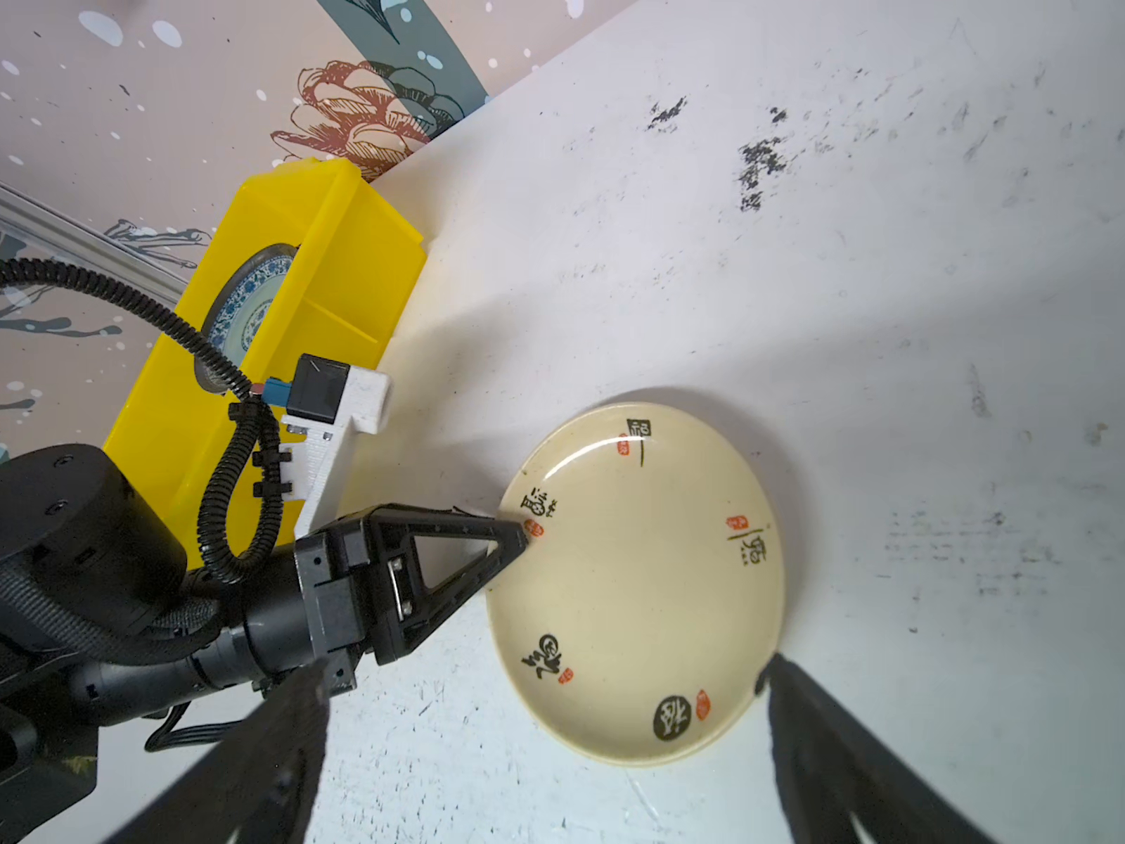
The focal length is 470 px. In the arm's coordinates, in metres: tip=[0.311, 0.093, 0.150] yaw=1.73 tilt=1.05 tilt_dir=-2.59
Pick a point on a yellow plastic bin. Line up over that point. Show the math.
Yellow plastic bin: at (343, 291)
Spot straight below the gripper: (728, 683)
Offset right in the image ≈ -0.243 m
Offset up in the image ≈ 0.257 m
Image right, in the arm's axes = (cos(yaw), sin(yaw)) = (cos(1.73), sin(1.73)) = (-0.159, 0.987)
Image up, in the arm's axes = (-sin(yaw), cos(yaw)) = (-0.987, -0.159)
Move = offset right × image right + offset up × image up = -0.243 × (-0.159, 0.987) + 0.257 × (-0.987, -0.159) = (-0.215, -0.281) m
Target = tip + move = (0.311, 0.093) + (-0.215, -0.281) = (0.096, -0.188) m
Length of the move = √((-0.215)² + (-0.281)²) = 0.354 m
Lined up already (within 0.02 m)? 0.354 ≥ 0.02, so no
